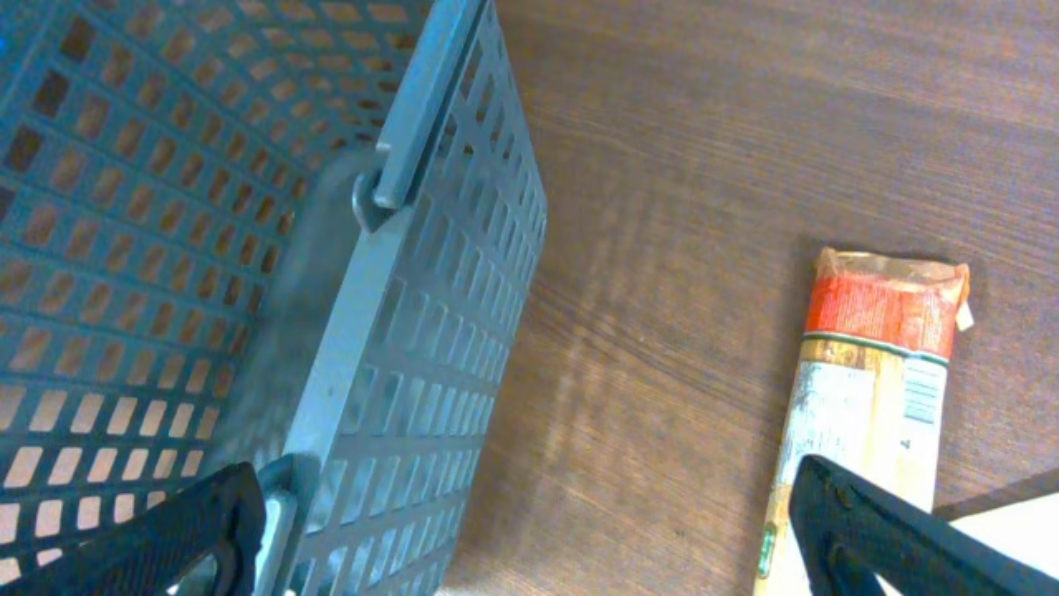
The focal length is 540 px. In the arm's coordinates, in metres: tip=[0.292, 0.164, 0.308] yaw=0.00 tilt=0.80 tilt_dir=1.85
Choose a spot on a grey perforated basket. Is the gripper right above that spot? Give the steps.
Grey perforated basket: pixel (234, 131)
Spot straight below the gripper: (651, 473)
Gap right in the image ≈ -0.282 m
Gap up in the image ≈ 0.242 m
Image right, in the arm's axes = (cos(yaw), sin(yaw)) = (cos(0.00), sin(0.00)) = (1.000, 0.000)
Image up, in the arm's axes = (-sin(yaw), cos(yaw)) = (0.000, 1.000)
Move = gap right × image right + gap up × image up = -0.282 × (1.000, 0.000) + 0.242 × (0.000, 1.000) = (-0.282, 0.242) m
Target = tip + move = (0.292, 0.164) + (-0.282, 0.242) = (0.010, 0.406) m
Length of the move = √((-0.282)² + 0.242²) = 0.372 m
Lined up (within 0.02 m)? 0.372 ≥ 0.02, so no
